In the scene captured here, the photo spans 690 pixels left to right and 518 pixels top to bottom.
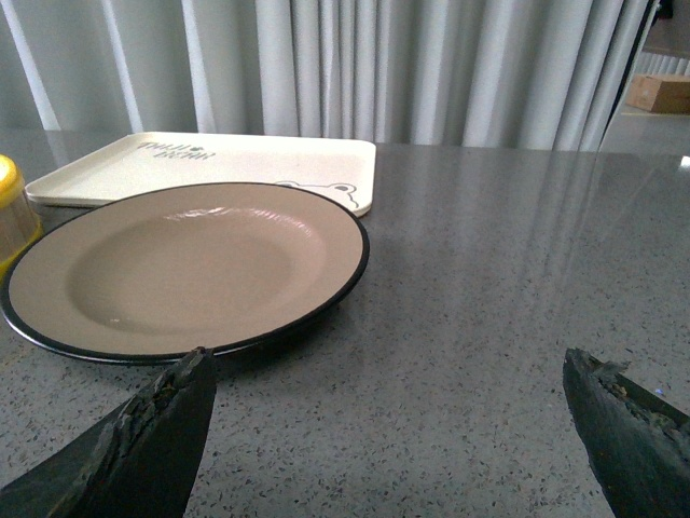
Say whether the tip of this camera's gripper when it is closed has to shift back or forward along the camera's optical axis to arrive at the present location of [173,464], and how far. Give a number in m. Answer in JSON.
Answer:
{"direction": "back", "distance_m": 0.019}

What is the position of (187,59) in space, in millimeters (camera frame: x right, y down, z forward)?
(-257, -332, 692)

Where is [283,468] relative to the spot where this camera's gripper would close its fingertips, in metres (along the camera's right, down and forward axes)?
(-0.037, 0.073, 0.100)

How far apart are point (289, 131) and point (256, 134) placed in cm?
7.6

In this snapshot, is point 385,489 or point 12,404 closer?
point 385,489

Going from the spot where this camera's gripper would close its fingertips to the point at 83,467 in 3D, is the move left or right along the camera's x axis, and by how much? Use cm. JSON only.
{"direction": "left", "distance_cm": 4.7}

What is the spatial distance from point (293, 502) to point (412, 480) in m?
0.055

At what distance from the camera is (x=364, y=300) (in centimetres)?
32.1

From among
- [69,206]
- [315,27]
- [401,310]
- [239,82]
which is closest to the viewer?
[401,310]

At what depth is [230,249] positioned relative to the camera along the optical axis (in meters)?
0.341

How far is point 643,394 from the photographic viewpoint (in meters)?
0.081

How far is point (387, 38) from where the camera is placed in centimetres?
62.3

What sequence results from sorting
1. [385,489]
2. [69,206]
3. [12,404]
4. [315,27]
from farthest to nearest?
[315,27]
[69,206]
[12,404]
[385,489]

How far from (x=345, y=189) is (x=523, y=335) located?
11.49 inches

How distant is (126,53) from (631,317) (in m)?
0.739

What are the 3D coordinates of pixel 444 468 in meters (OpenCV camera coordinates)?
(0.047, 0.097, 0.202)

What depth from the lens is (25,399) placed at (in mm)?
234

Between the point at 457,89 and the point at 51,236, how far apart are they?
60.7 cm

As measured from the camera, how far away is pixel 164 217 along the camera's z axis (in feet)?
1.184

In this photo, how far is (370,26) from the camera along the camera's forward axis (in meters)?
0.614

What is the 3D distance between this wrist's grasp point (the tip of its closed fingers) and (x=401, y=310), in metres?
0.215

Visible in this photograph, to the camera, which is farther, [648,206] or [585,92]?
[585,92]

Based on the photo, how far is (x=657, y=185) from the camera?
1.866 ft

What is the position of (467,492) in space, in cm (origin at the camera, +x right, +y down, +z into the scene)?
(5.5, 10.3, 19.2)

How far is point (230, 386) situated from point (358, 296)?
12.1 centimetres

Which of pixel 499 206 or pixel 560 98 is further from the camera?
pixel 560 98

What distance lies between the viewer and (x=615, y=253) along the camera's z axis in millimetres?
399
